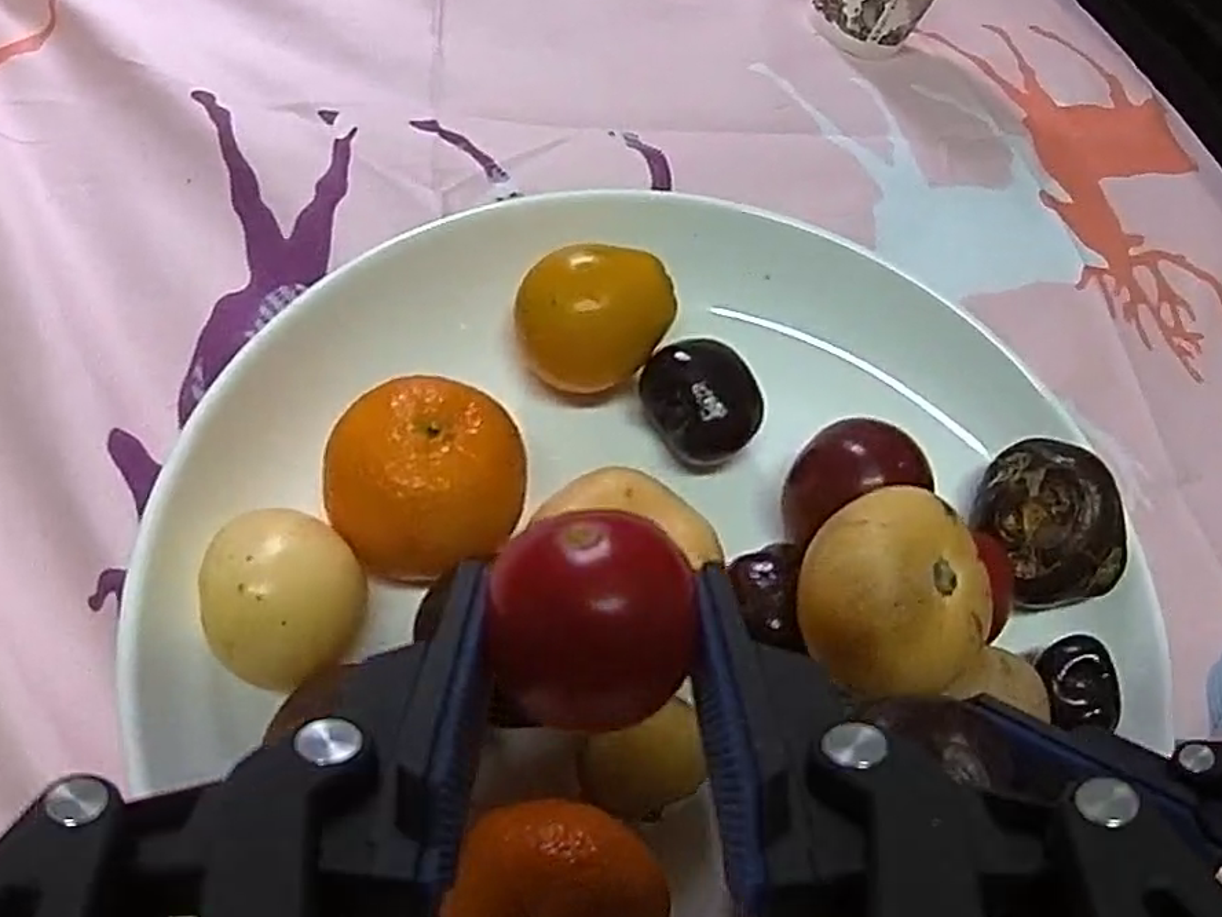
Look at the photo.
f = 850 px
the white plate seen at x=844, y=343 z-depth: 24.6 centimetres
the red fruit seen at x=591, y=598 depth estimate: 10.4 centimetres
the red fruit seen at x=591, y=598 aperture needed: 2.8 centimetres
the white plate seen at x=844, y=343–the red fruit seen at x=591, y=598 distance: 16.6 centimetres
